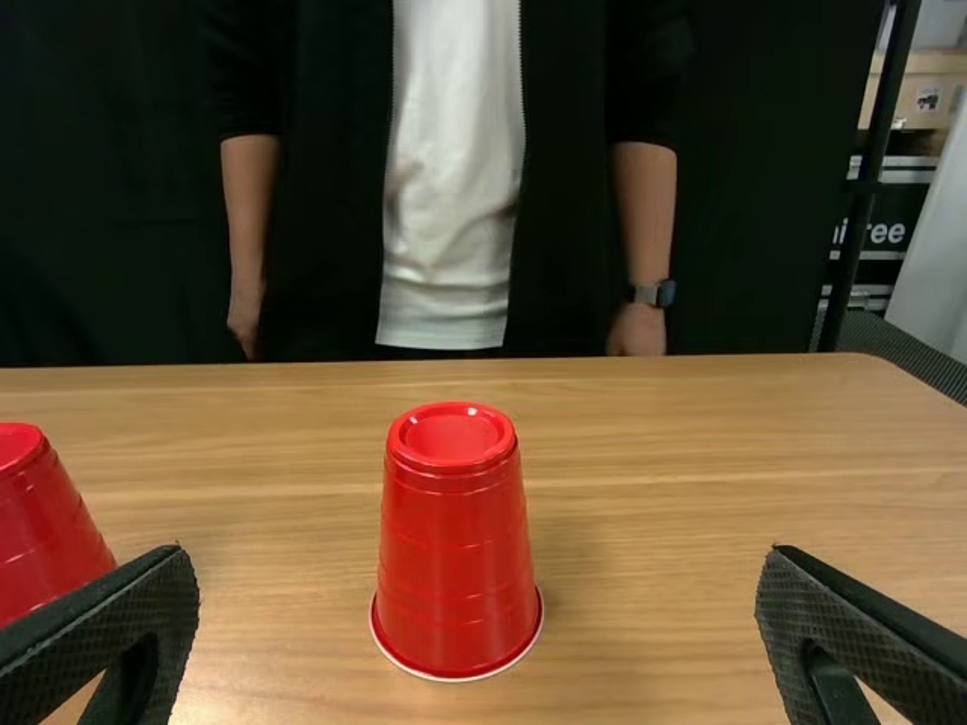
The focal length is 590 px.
1. Could you tell me the width of the red cup at [458, 612] in centimetres? Digits only.
7.2
2. how big is the red cup at [458, 612] lengthwise
(Unit: centimetres) Digits only.
13.6
3. Need depth of the red cup at [458, 612] from the camera. (Unit: centimetres) Digits only.
27.6
